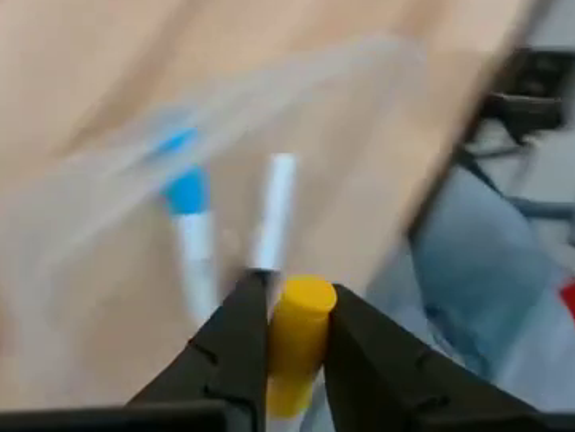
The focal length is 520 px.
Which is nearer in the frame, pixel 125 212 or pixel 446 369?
pixel 446 369

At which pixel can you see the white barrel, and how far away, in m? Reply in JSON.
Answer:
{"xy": [281, 400], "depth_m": 0.105}

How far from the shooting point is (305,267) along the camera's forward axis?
0.26 metres

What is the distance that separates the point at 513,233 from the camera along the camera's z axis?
2.427ft

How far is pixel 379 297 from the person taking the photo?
31.4 centimetres

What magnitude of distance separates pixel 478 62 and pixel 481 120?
36 mm

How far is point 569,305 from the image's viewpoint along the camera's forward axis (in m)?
0.76

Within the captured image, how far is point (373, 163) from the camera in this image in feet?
0.93

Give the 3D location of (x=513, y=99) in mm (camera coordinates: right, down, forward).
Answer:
(138, -71, 325)

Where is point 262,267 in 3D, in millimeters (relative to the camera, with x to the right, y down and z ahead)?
(-11, 22, 223)

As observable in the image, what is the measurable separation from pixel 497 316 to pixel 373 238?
1.656ft

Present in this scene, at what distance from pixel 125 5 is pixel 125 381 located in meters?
0.14

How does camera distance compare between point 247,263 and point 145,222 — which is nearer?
point 145,222

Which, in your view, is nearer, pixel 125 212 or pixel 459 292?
pixel 125 212

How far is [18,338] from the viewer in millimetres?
171

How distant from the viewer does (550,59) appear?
0.33 metres

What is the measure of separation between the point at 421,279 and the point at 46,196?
2.081 feet

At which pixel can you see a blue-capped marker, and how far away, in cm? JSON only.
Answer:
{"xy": [190, 217], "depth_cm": 19.4}

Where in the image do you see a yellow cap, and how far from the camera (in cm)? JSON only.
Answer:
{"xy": [300, 311], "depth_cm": 9.4}

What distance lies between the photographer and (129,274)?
195 mm
